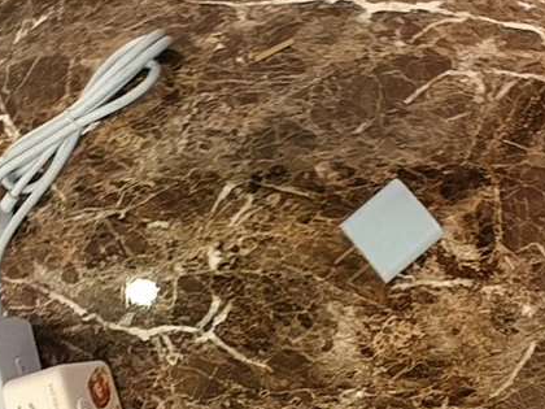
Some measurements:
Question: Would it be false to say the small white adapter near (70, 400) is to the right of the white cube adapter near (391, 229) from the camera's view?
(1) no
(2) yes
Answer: 2

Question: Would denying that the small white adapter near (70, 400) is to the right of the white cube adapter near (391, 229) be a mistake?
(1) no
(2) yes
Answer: 1

